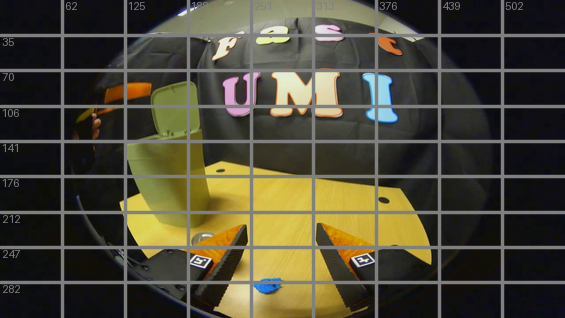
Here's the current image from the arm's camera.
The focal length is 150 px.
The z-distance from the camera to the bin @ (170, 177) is 24.3 cm.
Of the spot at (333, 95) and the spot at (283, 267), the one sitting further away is the spot at (333, 95).
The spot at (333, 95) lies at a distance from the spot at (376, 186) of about 50.6 cm.
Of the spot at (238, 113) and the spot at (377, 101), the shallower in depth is the spot at (377, 101).
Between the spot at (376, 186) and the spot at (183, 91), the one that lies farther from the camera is the spot at (376, 186).
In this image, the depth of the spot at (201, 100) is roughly 83.3 cm.
